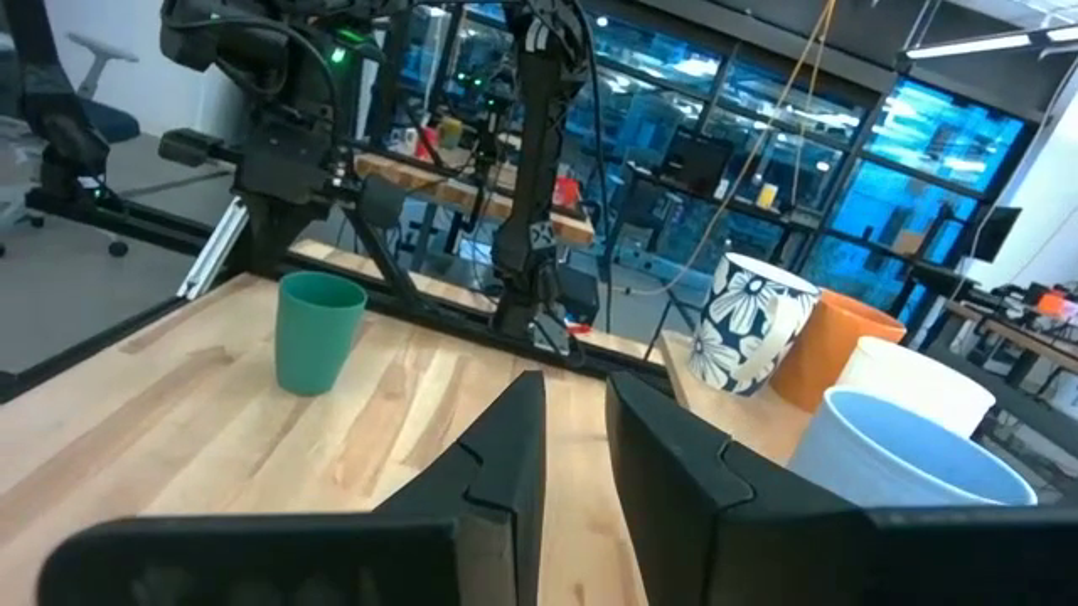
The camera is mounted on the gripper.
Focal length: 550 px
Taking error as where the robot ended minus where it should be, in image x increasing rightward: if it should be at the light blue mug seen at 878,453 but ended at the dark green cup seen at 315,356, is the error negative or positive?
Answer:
negative
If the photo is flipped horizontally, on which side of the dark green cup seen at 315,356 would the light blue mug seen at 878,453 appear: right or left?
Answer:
left
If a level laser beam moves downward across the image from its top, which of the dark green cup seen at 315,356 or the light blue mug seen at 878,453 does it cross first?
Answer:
the dark green cup
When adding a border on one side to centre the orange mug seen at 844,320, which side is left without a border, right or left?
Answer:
left
